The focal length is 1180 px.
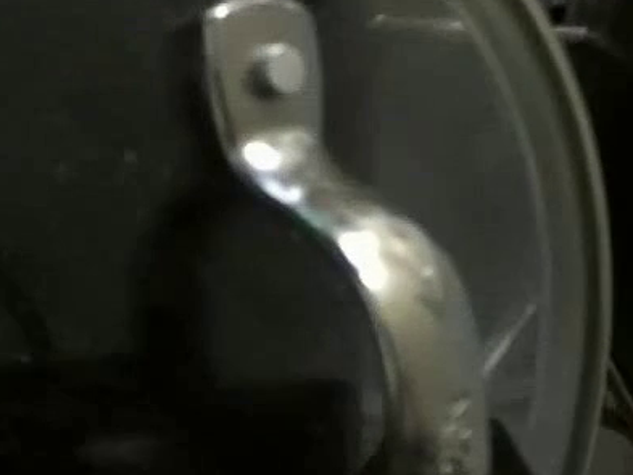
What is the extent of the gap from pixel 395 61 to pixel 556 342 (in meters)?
0.056

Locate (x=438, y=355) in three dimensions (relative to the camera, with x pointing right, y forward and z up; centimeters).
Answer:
(1.5, 14.5, -1.5)

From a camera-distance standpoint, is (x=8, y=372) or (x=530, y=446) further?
(x=530, y=446)

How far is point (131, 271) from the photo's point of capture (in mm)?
172

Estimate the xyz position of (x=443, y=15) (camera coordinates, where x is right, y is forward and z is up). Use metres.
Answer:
(0.019, 0.184, 0.033)

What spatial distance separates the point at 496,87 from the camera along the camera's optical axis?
0.190m

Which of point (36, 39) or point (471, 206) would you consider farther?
point (471, 206)

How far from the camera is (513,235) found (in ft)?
0.649

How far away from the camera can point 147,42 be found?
16.6cm

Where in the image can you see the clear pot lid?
(71,235)

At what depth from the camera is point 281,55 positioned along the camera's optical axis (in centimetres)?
15.7

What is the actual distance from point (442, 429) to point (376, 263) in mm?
22

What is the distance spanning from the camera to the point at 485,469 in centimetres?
14.5

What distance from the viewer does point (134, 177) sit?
0.557 feet

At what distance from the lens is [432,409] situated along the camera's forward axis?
5.66 inches

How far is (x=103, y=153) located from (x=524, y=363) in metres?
0.082

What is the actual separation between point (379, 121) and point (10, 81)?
0.056m
